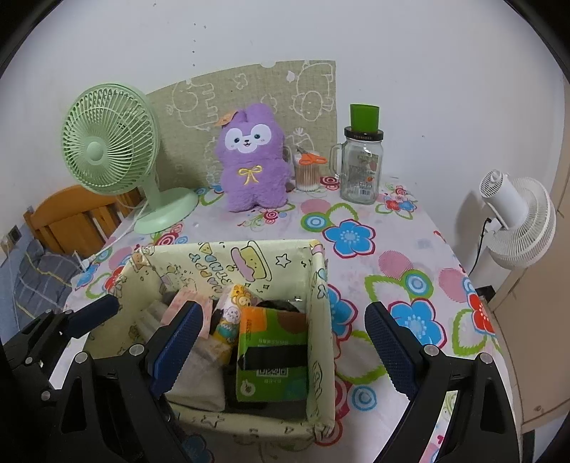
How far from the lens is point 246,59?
1.084ft

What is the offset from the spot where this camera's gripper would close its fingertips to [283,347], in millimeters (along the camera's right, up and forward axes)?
(-1, -39, 19)

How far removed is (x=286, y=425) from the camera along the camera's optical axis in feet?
0.275

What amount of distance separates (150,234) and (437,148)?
0.719 meters

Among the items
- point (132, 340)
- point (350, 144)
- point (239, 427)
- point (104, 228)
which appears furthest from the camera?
point (104, 228)

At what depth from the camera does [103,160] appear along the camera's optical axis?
24.7 centimetres

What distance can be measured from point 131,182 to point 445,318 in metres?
0.528

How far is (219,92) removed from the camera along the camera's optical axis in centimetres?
37.9

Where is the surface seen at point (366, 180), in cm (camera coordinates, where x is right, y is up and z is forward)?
(14.8, 11.3, 35.9)

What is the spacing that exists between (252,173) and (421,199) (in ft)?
1.567

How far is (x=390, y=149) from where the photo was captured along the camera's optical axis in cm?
45.1

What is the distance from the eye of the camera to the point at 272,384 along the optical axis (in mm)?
130

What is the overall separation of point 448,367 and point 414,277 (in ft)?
0.769

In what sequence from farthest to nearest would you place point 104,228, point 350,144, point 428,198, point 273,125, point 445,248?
point 104,228 > point 428,198 > point 273,125 > point 350,144 > point 445,248

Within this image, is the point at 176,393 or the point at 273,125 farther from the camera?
the point at 273,125

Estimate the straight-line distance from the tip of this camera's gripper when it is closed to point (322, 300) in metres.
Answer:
0.026

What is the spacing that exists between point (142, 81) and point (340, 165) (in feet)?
1.736

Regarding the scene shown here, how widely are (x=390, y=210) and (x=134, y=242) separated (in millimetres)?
518

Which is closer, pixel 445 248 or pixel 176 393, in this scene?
pixel 176 393

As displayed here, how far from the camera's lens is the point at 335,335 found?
21.3cm

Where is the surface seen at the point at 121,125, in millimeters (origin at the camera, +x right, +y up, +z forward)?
(-248, 182, 231)

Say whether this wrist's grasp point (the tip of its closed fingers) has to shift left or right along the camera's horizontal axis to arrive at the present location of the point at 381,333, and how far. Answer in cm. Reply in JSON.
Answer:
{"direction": "right", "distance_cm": 4.5}

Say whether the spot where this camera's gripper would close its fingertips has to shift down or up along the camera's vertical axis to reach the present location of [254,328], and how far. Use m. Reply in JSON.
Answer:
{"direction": "down", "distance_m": 0.025}

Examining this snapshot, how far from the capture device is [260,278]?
206mm

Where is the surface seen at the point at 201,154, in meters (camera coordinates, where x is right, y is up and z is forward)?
(-0.199, 0.217, 0.477)

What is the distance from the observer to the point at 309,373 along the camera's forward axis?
0.134 metres

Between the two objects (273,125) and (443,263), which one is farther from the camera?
(273,125)
